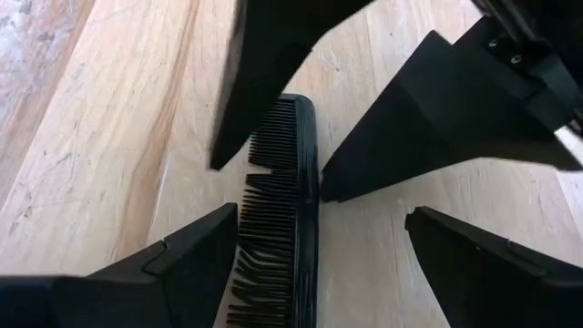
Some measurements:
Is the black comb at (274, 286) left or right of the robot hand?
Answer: I'm going with left.
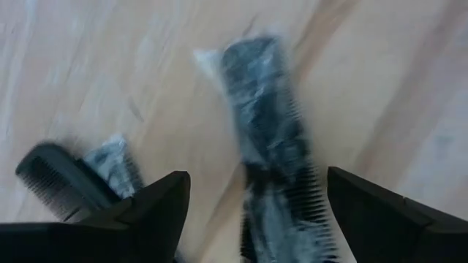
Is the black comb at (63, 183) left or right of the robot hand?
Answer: I'm going with left.
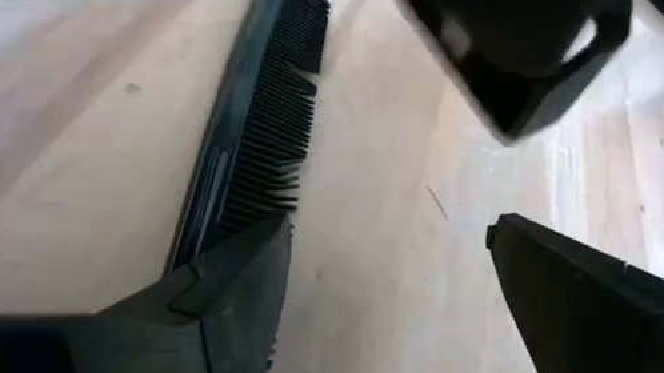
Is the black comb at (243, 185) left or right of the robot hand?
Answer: I'm going with left.
